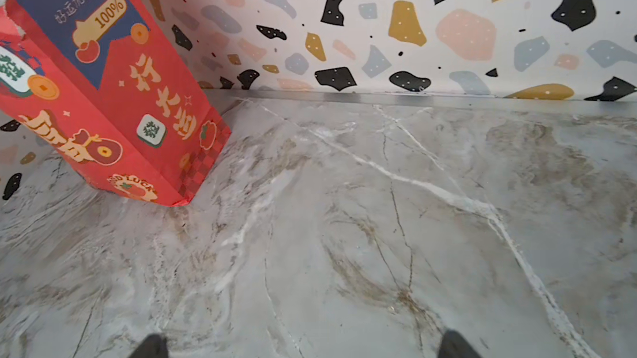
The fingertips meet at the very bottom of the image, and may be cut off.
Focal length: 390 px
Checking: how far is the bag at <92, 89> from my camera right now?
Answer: 35.9 centimetres
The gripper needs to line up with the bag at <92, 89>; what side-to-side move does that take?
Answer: 19.8 centimetres to the left
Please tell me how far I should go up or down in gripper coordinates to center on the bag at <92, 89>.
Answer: 3.9 centimetres down
